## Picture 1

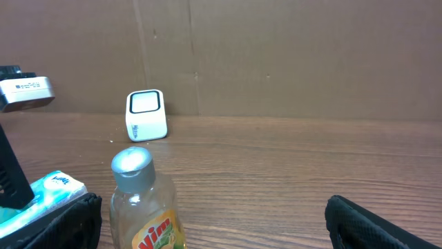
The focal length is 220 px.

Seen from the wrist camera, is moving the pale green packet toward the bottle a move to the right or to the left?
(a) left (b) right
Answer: b
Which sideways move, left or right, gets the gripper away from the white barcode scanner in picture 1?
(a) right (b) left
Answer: a
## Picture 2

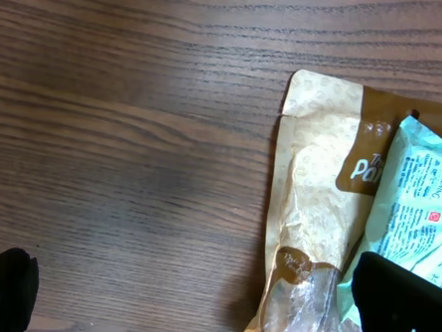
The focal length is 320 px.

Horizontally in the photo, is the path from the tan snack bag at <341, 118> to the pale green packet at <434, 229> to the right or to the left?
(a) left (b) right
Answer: b
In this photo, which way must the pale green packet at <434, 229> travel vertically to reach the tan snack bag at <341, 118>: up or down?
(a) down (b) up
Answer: b
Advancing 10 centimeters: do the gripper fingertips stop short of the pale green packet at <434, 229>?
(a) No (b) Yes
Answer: a
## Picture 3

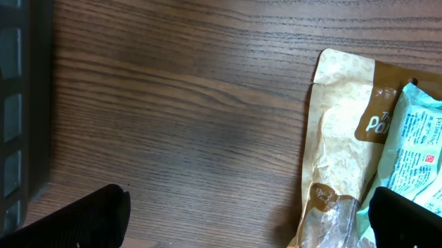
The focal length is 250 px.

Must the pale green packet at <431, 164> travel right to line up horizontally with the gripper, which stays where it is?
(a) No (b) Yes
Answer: a
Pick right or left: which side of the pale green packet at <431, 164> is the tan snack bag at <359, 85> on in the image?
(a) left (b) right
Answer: a
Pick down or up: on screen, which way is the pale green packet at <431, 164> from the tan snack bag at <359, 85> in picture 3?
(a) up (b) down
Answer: b
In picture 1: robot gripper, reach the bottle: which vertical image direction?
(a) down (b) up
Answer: a
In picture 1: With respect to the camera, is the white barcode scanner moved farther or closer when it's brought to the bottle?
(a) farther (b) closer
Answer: b
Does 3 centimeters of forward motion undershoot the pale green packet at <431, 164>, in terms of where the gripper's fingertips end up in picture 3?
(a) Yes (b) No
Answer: a
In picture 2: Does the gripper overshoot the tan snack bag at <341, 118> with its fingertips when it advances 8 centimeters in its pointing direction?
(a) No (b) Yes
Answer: a
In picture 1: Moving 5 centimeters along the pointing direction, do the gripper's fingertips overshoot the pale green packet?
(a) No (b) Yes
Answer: a
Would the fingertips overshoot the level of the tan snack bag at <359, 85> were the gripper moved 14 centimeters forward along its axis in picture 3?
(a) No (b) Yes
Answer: b
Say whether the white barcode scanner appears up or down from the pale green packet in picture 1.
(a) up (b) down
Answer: a
